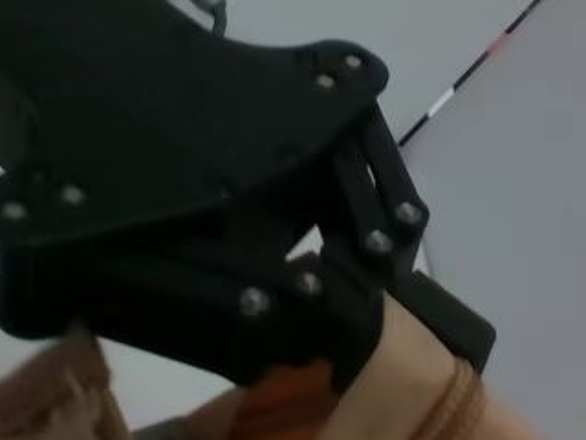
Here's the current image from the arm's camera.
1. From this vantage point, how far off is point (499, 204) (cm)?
71.6
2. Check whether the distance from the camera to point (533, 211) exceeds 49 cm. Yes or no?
Yes.
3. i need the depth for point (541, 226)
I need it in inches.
26.4
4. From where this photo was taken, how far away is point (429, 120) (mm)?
833
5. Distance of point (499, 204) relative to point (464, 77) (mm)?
129
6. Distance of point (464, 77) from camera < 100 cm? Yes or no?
Yes.
